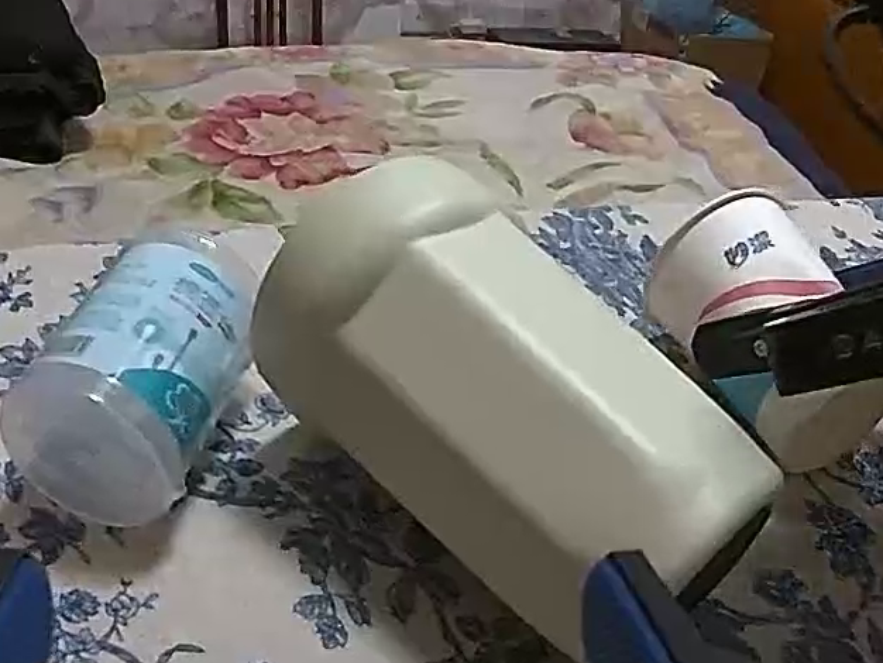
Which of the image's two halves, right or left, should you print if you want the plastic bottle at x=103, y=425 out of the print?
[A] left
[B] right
[B] right
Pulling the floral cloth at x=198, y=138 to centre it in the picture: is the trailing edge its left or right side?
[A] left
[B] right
[A] left
